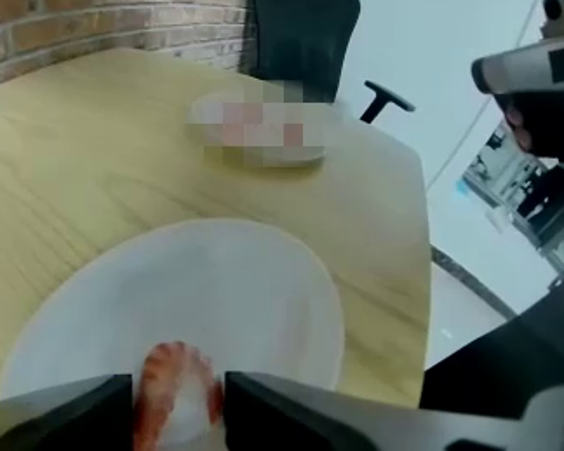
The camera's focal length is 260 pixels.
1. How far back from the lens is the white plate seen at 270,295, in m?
0.144 m
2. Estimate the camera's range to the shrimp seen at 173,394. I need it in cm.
9.2 cm
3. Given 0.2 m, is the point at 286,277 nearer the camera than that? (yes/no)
yes
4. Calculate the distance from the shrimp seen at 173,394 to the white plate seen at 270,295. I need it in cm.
7.2 cm
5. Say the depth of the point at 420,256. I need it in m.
0.233 m
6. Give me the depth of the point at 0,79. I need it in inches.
9.0 in
